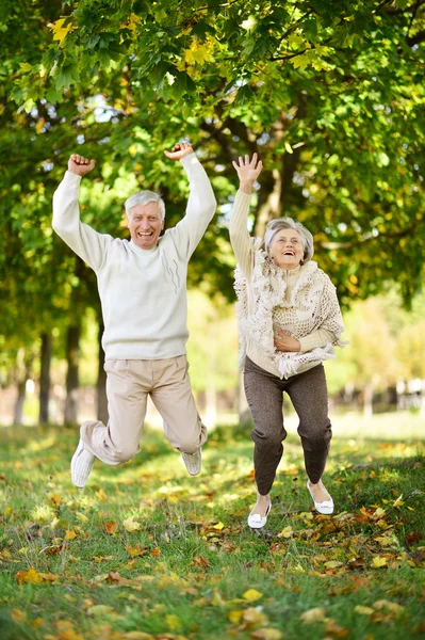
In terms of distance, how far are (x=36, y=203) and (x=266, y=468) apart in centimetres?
632

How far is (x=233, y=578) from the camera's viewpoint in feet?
13.0

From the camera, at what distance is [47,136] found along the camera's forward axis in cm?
971

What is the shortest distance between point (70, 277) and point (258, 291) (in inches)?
397

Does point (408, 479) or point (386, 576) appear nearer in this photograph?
point (386, 576)

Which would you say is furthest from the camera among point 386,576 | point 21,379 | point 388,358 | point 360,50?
point 388,358

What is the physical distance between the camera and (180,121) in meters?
8.48

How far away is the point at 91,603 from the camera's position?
3.70 meters

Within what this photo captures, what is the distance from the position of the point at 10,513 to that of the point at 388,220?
318 inches

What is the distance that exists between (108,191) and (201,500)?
482 centimetres

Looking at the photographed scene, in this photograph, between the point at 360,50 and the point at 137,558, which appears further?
the point at 360,50

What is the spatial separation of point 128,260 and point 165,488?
138 inches

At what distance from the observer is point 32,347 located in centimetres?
2808

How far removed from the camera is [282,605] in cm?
345

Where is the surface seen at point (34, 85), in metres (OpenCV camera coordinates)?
(-1.48, -1.94, 6.06)

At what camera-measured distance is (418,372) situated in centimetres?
4053

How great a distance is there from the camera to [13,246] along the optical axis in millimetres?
13328

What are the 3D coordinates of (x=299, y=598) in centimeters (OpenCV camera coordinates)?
(42, 135, 354)

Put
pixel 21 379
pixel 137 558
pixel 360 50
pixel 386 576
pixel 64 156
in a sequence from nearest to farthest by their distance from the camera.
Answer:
pixel 386 576, pixel 137 558, pixel 360 50, pixel 64 156, pixel 21 379

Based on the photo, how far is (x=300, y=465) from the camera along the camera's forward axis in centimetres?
816

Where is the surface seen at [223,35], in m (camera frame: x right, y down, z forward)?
(0.09, -2.30, 5.93)

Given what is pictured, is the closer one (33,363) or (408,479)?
(408,479)

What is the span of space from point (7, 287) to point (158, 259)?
11.1m
